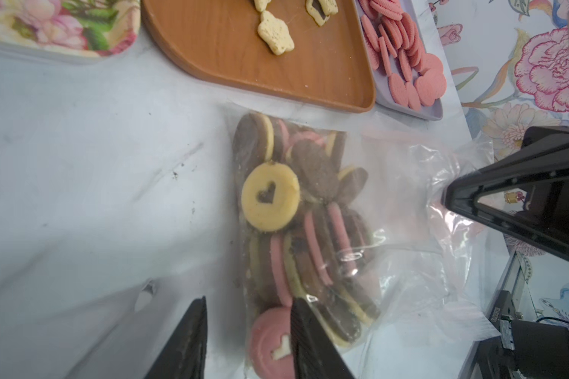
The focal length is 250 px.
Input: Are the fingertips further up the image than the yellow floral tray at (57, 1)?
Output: No
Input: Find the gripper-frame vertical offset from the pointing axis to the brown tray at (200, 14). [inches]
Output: Up by 3.8 in
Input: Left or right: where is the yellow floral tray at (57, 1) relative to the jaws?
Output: Left
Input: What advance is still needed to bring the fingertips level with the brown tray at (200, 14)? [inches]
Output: 4.3 in
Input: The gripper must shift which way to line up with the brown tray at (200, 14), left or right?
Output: Left
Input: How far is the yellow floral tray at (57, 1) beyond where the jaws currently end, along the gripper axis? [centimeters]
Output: 6.0 cm
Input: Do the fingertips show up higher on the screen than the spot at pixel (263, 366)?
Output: Yes
